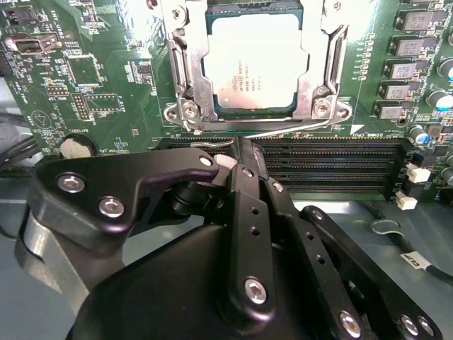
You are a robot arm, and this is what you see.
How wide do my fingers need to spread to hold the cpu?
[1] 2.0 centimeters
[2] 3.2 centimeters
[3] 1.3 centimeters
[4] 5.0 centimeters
[4] 5.0 centimeters
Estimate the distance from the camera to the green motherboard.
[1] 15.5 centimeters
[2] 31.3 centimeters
[1] 15.5 centimeters
